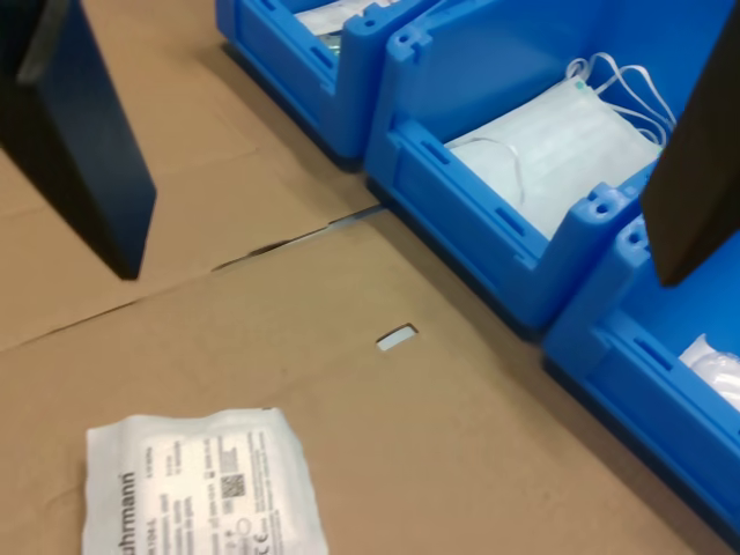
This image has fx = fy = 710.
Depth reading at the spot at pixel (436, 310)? 40.3 centimeters
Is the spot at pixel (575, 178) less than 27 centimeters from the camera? nope
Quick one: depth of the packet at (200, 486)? 26.5 centimeters
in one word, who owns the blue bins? unknown
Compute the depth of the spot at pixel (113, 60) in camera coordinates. 46.6 centimeters
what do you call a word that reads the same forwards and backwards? a palindrome
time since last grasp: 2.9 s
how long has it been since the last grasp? 2.9 seconds
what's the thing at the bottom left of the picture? it's a white packet with printed text on it.
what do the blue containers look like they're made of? hard plastic
